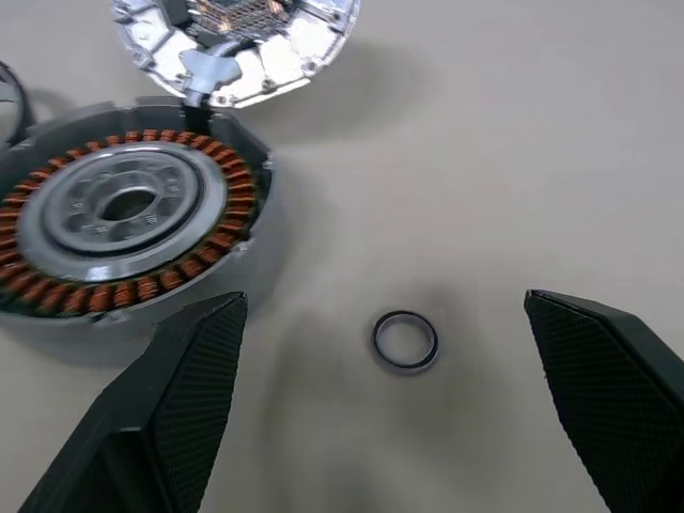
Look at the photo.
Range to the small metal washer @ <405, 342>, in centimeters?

12.3 cm

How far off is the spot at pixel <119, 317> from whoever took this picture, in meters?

0.099 m

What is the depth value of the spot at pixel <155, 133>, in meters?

0.151 m

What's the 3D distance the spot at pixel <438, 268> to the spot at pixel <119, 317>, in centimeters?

9.3 cm

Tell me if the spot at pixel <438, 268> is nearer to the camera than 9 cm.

no

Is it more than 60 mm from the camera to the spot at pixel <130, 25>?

yes

